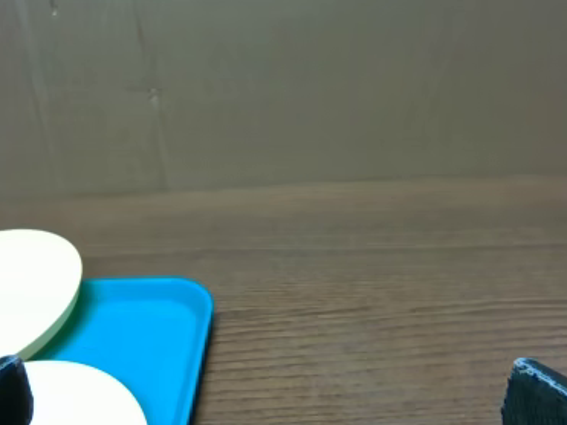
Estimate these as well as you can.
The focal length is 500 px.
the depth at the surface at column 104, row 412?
30.4 centimeters.

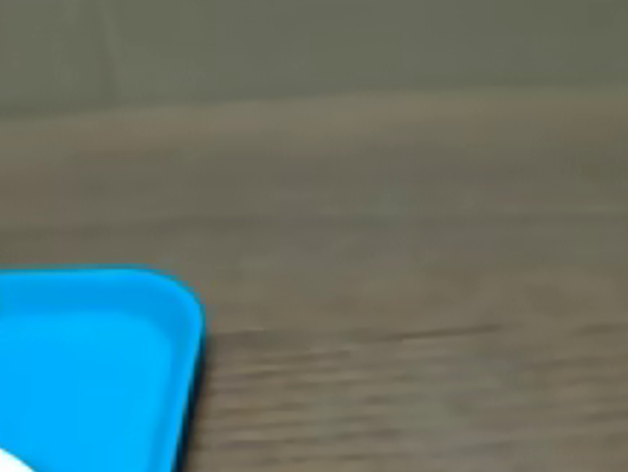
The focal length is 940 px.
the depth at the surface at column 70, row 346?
40.7 centimeters.

